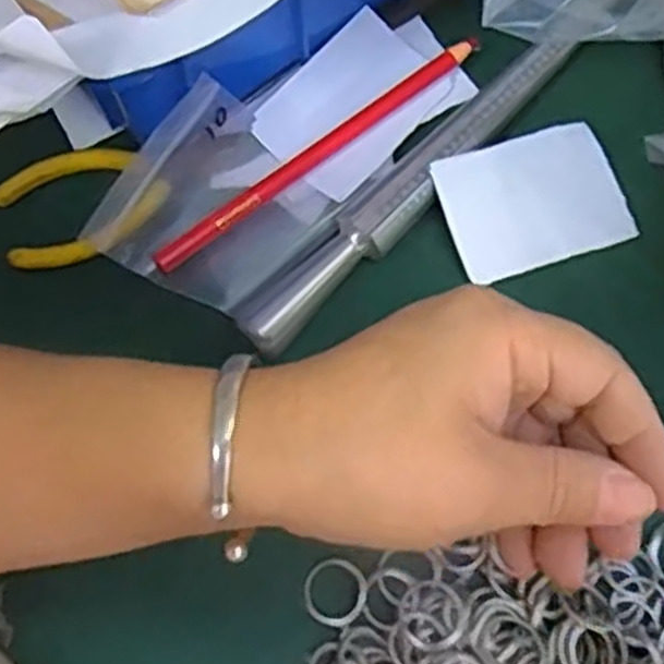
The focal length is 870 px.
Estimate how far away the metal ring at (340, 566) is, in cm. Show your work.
Edges: (335, 557), (335, 628)
Physical size across the view: about 2.5 cm
Size in pixels = 628 - 557 = 71 px
Distance = focal length * physical size / size in pixels = 870 * 2.5 / 71 = 30.6 cm
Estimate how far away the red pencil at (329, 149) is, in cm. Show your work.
Edges: (156, 267), (474, 39)
Physical size across the view: about 16.4 cm
Size in pixels = sqrt((474 - 156)^2 + (267 - 39)^2) = 391 px
Distance = focal length * physical size / size in pixels = 870 * 16.4 / 391 = 36.5 cm
